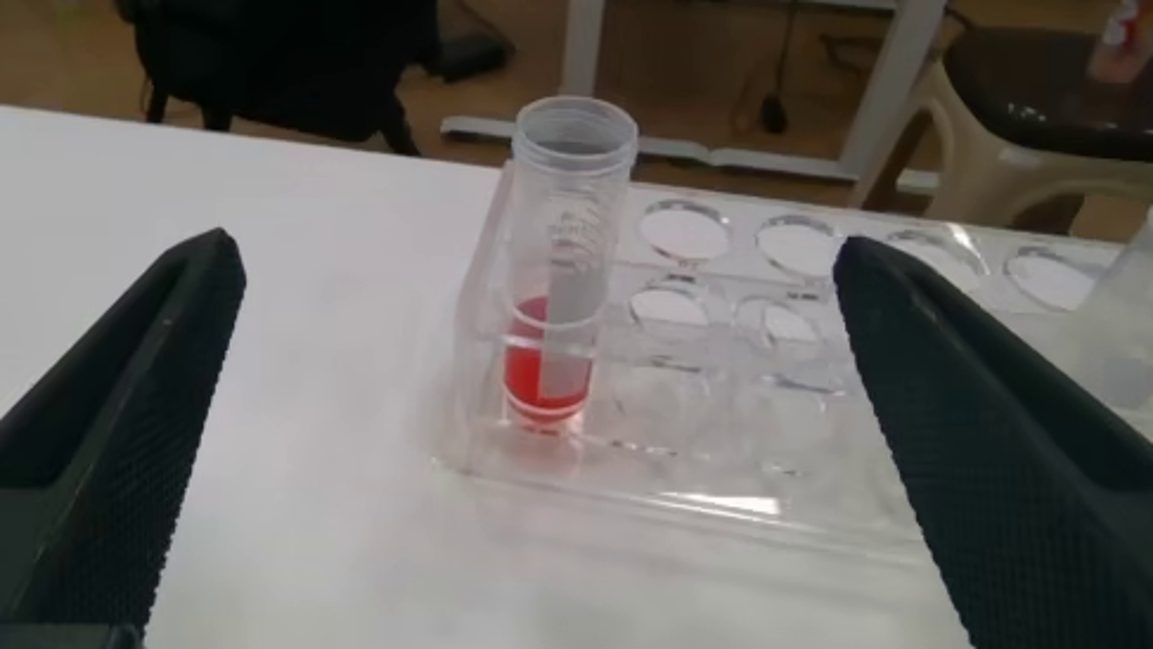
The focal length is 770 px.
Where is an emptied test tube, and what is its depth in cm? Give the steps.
Pixel: (574, 131)
Edge pixels: (509, 253), (608, 273)
Span in pixels = √((608 − 509)² + (273 − 253)²) = 101 px
Physical span ≈ 2.7 cm
Depth = focal length × physical span / span in pixels = 770 × 2.7 / 101 = 20.6 cm
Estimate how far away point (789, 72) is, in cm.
196.7
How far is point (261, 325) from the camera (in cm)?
30.6
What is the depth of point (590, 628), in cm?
21.9
